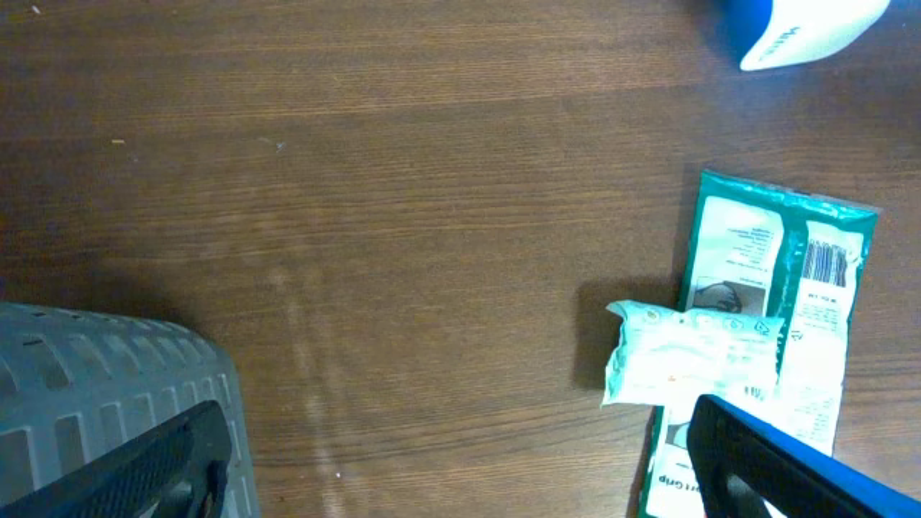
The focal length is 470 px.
> In this wrist-cam shot, is the white barcode scanner near (792, 30) on the left or the right side of the fingers?
Right.
> Does the TCP fall short of the white barcode scanner near (792, 30) after 0.13 m along its heading? Reply YES or NO.
YES.
> What's the spacing between the jaw tips and the green Knorr packet near (782, 238)?
Approx. 0.363 m.
